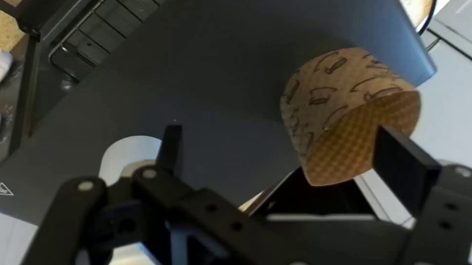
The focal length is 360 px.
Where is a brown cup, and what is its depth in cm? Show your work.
Position in the image: (342, 108)
Endpoints: (289, 135), (414, 86)
Span in pixels = sqrt((414 - 289)**2 + (135 - 86)**2) = 134 px
True span ~ 8.4 cm
Depth = focal length * true span / span in pixels = 360 * 8.4 / 134 = 22.6 cm
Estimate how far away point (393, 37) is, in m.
0.263
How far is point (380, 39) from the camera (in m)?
0.262
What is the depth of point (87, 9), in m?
0.347
